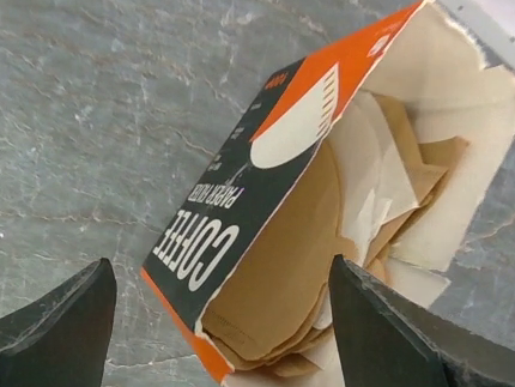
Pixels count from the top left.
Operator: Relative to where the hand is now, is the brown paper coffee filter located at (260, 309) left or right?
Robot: Right
